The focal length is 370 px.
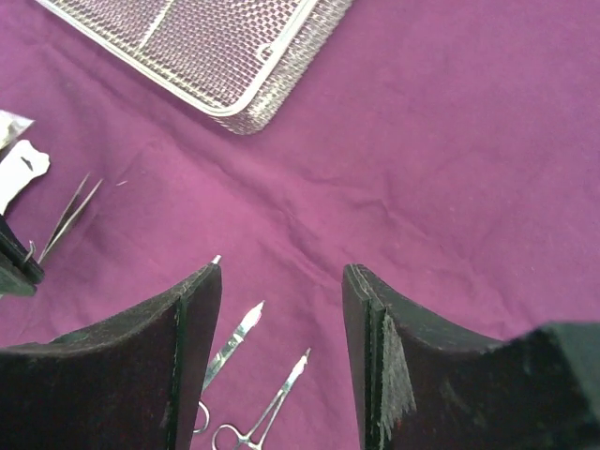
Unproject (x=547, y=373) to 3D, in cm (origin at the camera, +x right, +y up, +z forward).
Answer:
(2.5, -1.5, 3.7)

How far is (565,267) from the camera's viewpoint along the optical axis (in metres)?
0.278

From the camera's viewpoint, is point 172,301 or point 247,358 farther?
point 247,358

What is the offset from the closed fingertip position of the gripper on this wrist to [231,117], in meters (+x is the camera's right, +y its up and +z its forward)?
(-0.045, 0.101, 0.132)

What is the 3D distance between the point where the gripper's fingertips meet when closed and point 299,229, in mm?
176

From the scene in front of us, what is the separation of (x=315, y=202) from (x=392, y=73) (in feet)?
0.437

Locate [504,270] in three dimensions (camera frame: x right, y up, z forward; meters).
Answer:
(0.160, -0.033, 0.287)

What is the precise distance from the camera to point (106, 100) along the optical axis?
1.255 feet

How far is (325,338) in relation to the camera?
310 millimetres

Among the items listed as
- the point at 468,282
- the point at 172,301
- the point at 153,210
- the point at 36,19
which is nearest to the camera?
the point at 172,301

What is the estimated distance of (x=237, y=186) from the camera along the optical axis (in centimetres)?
34.2

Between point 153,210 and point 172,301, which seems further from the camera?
point 153,210

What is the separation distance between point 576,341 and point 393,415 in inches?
2.13

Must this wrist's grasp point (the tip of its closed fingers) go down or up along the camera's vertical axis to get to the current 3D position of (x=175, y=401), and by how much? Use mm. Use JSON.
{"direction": "down", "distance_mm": 26}

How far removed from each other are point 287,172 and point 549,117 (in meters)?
0.219

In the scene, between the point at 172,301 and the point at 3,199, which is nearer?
the point at 172,301

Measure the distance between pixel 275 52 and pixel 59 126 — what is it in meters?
0.269

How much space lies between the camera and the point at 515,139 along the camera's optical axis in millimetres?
297

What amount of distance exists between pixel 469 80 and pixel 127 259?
1.158 feet

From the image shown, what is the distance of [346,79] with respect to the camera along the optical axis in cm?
33.3

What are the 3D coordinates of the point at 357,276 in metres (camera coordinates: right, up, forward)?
(0.019, -0.016, 0.124)

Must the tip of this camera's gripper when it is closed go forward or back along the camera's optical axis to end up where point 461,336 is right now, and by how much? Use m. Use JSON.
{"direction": "back", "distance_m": 0.076}

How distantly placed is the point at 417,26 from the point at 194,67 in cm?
21.4

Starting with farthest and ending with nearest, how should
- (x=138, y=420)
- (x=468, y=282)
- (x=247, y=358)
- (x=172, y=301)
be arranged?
(x=247, y=358) > (x=468, y=282) > (x=172, y=301) > (x=138, y=420)

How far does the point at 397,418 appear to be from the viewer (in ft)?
0.248

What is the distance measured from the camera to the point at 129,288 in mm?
356

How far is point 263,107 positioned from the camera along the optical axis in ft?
1.000
